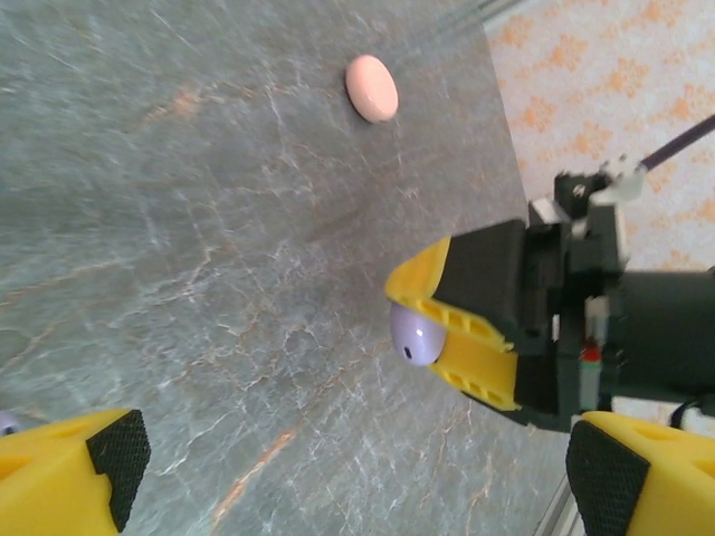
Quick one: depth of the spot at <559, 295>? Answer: The depth is 17.9 centimetres.
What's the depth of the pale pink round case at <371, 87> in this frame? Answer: It's roughly 31.8 centimetres from the lens.
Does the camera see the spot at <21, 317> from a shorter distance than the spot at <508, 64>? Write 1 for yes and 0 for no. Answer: 1
